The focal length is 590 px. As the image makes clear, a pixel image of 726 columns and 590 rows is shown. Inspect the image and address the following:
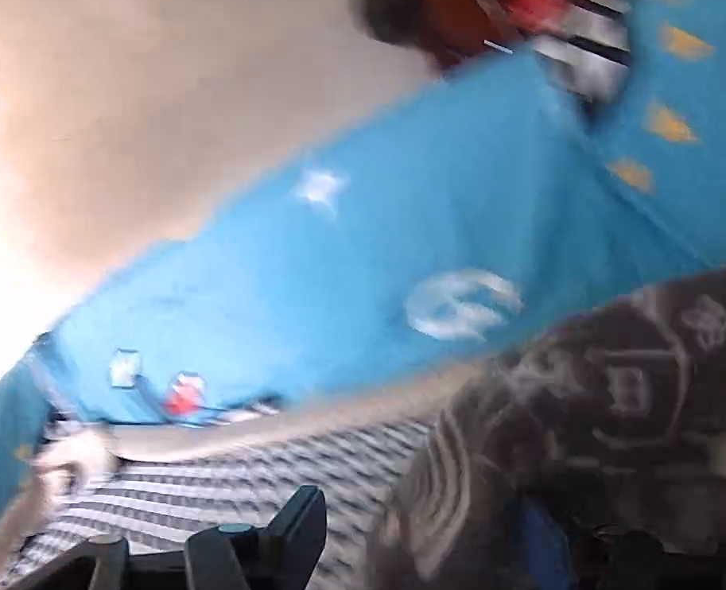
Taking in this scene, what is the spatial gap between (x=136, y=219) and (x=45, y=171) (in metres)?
0.22

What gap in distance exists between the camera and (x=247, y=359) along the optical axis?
504mm

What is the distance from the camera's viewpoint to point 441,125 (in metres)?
0.35

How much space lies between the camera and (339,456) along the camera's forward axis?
0.38 metres

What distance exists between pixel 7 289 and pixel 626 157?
42.32 inches

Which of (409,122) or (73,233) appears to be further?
(73,233)

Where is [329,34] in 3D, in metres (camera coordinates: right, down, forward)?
(-0.106, -0.743, 1.577)

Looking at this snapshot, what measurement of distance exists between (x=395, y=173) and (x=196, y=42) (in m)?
1.16

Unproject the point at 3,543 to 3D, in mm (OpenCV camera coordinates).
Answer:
(-429, 272, 556)

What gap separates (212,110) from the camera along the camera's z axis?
1.32 meters

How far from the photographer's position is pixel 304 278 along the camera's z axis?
442 mm

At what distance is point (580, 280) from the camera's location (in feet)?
1.06

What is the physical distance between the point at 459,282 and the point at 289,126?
118.2 centimetres

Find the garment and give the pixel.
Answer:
(653,415)

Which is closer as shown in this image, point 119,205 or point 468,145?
point 468,145

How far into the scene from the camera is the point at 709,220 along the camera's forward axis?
0.890 feet

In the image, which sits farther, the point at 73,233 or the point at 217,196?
the point at 217,196

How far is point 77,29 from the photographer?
1119 mm
